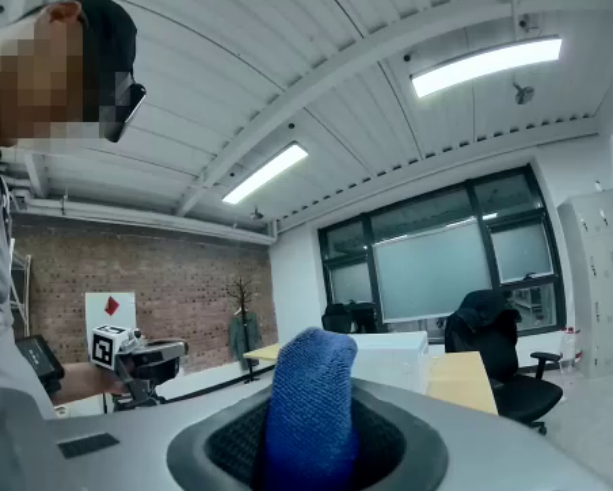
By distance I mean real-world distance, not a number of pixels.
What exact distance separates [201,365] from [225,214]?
2.540 meters

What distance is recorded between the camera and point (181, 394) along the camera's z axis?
219.0 centimetres

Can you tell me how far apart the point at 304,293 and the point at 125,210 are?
3.021 metres

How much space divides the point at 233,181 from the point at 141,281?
6.116 feet

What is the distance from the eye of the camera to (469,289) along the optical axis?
7.580 feet

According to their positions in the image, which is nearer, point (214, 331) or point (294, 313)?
point (214, 331)

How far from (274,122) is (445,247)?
2.664 m

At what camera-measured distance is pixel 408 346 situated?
0.671 m

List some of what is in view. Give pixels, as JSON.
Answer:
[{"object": "cloth", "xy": [307, 430]}]

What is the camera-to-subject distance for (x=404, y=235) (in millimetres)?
3060

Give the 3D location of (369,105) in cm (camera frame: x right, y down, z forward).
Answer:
(57.6, -133.8, 174.6)

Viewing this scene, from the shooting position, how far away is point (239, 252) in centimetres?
378.9

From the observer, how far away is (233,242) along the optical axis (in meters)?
3.764

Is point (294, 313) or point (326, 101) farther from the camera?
point (294, 313)

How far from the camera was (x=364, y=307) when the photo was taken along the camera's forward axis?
3.166 meters

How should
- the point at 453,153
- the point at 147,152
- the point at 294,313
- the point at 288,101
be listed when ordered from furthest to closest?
the point at 294,313
the point at 453,153
the point at 147,152
the point at 288,101

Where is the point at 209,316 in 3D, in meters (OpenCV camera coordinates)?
(-1.562, 1.101, 2.973)

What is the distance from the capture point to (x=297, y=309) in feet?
12.084
